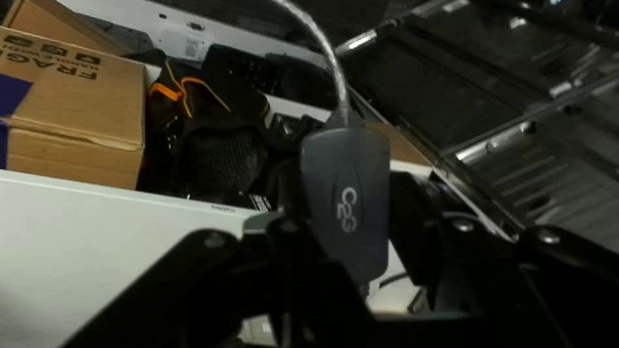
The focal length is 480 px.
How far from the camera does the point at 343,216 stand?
150 millimetres

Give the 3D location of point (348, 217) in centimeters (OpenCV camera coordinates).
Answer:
(1.2, 1.4, 15.0)

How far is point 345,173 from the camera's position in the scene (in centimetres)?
15.0

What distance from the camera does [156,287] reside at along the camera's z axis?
0.099 m

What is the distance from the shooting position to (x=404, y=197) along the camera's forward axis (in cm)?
15.3

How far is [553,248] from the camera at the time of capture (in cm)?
11.8

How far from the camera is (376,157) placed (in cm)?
15.2

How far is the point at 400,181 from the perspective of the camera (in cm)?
16.4

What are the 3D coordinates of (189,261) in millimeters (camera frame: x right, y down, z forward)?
(-28, 20, 109)

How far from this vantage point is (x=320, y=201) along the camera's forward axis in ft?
0.496

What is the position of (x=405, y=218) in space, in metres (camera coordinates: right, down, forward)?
(0.029, 0.014, 0.150)

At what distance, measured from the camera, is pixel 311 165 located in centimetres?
15.2
